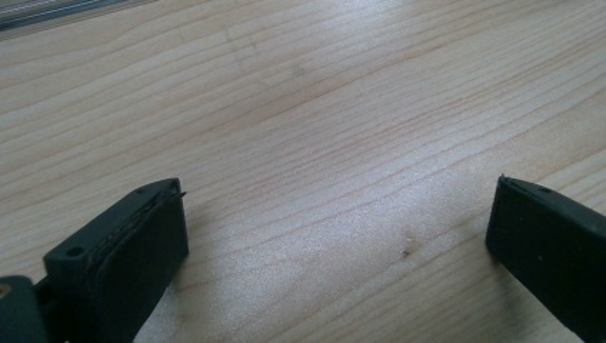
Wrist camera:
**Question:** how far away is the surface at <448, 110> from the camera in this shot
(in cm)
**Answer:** About 12.0 cm

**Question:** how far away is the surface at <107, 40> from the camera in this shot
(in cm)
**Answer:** About 13.8 cm

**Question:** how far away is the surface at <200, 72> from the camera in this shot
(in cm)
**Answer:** About 13.0 cm

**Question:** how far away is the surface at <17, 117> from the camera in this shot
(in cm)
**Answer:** About 12.0 cm

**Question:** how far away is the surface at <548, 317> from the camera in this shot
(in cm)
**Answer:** About 8.7 cm

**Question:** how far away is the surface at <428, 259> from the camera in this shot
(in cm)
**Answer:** About 9.5 cm

